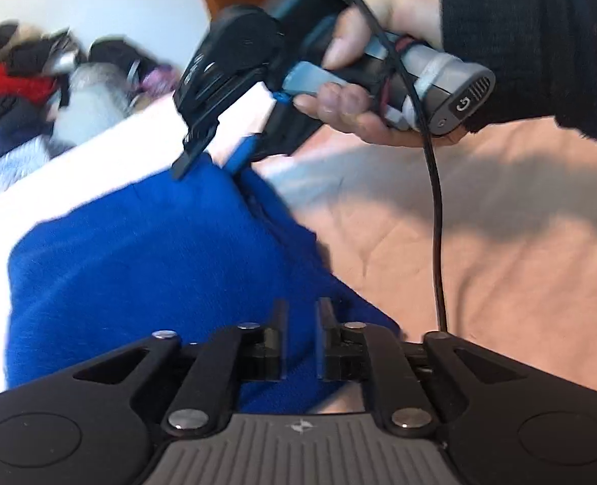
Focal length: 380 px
i need the depth for the point at (71, 86)
Measure in centimeters. Digits only. 145.9
What's the camera's distance to the pink bed sheet at (559, 285)? Measure in centimeters. Digits only. 17.1
Estimate the distance from the camera to the point at (434, 17). Measure in centimeters. Digits only. 16.0
Please report the distance between the lens and the point at (399, 2). Measure in centimeters. Digits only. 16.6
